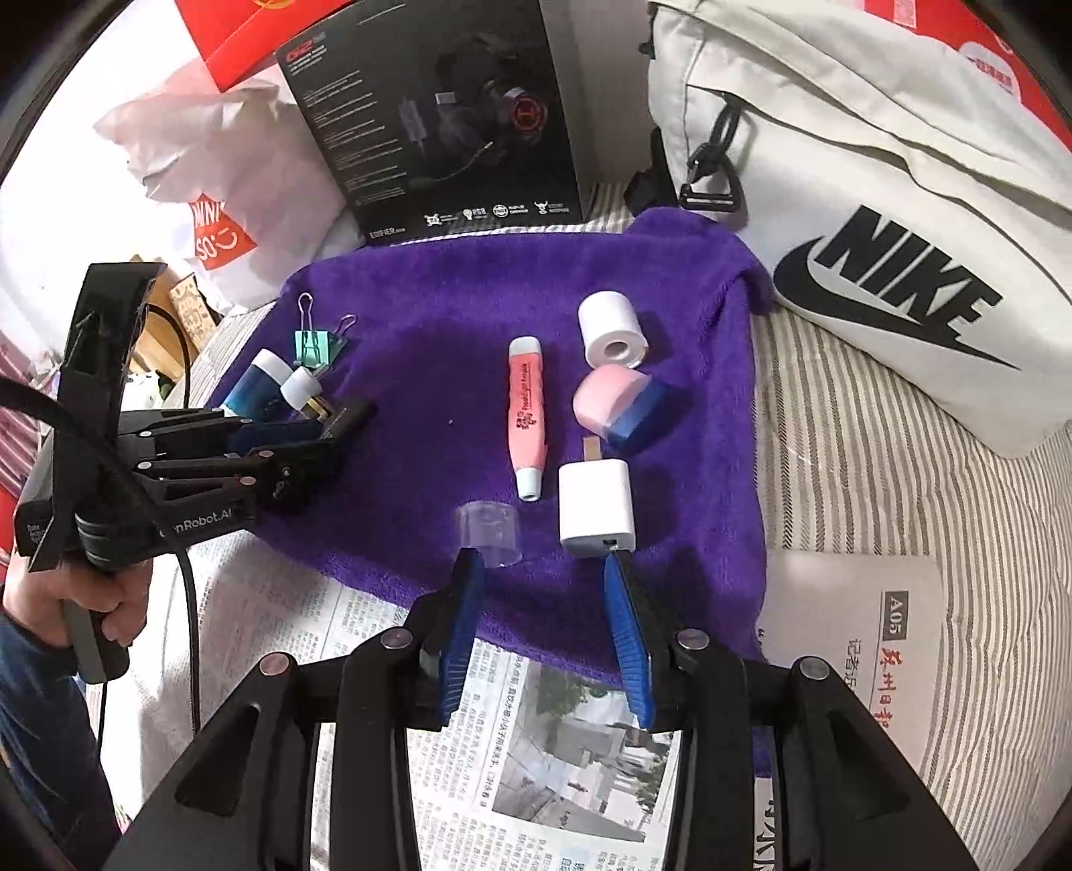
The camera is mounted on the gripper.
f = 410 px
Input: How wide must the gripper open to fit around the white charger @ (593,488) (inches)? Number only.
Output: 1.0
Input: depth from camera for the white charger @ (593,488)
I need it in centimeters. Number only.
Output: 14.3
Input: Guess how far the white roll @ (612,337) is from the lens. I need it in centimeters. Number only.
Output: 17.9
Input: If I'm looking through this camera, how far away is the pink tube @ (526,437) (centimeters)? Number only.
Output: 17.6
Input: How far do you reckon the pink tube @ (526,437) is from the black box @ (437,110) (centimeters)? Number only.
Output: 25.1
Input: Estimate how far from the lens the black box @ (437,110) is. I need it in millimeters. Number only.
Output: 209
